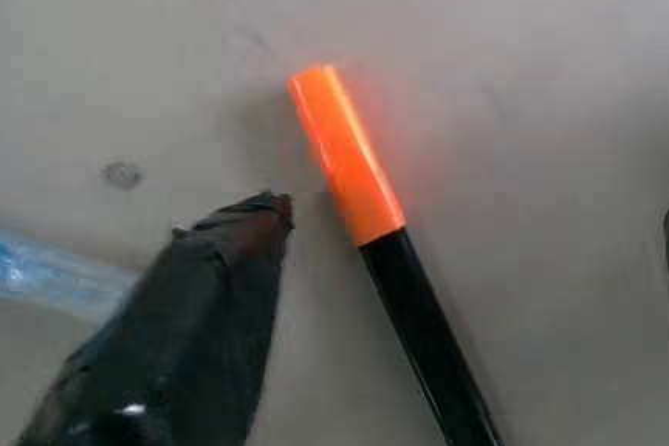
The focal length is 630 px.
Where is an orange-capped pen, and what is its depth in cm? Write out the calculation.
Position in the image: (389, 245)
Edges: (389, 319), (438, 297)
Apparent size = sqrt((438 - 389)**2 + (319 - 297)**2) = 54 px
Actual size ~ 1.0 cm
Distance = focal length * actual size / apparent size = 630 * 1.0 / 54 = 11.7 cm
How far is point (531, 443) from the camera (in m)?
0.126
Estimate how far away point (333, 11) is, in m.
0.135
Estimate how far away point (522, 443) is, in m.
0.126
